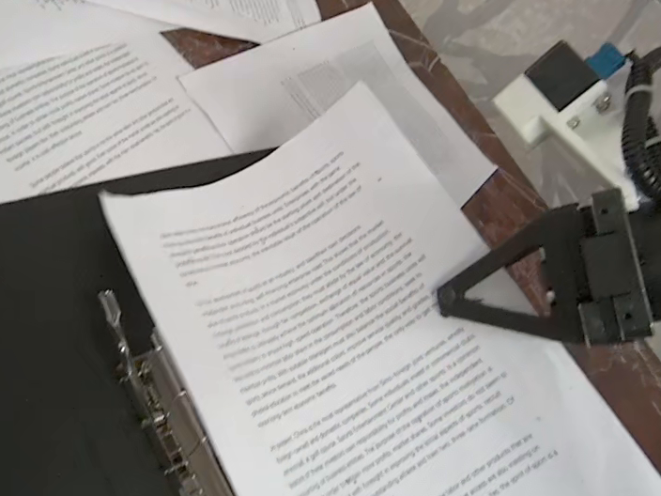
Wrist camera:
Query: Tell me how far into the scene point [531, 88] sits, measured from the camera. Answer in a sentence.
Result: The estimated depth of point [531, 88] from the camera is 0.355 meters.
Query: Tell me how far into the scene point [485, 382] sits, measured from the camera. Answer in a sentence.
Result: The estimated depth of point [485, 382] from the camera is 0.377 meters.
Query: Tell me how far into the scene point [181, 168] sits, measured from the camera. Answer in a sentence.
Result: The estimated depth of point [181, 168] from the camera is 0.412 meters.
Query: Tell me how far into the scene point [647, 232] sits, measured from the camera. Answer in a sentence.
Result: The estimated depth of point [647, 232] from the camera is 0.323 meters.
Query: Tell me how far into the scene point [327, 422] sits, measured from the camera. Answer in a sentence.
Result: The estimated depth of point [327, 422] from the camera is 0.350 meters.
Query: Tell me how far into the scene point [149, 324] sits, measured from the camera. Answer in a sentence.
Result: The estimated depth of point [149, 324] from the camera is 0.339 meters.
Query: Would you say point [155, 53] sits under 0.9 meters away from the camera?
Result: Yes
